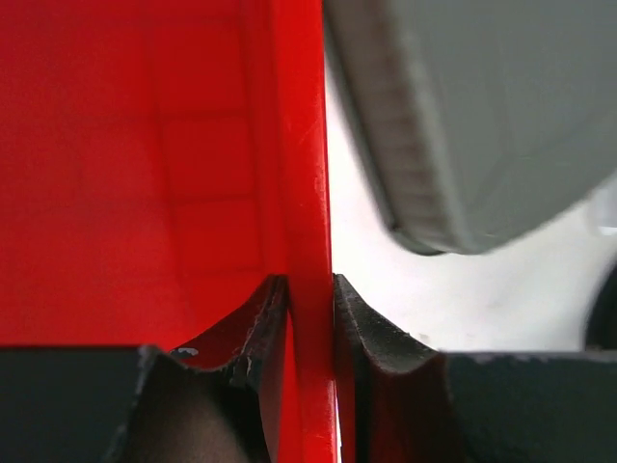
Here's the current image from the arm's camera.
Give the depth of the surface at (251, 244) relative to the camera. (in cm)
Approx. 17.7 cm.
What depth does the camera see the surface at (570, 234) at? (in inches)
Approx. 15.7 in.
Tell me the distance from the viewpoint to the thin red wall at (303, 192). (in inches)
Approx. 4.1 in.
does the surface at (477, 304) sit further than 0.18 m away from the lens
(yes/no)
Yes.
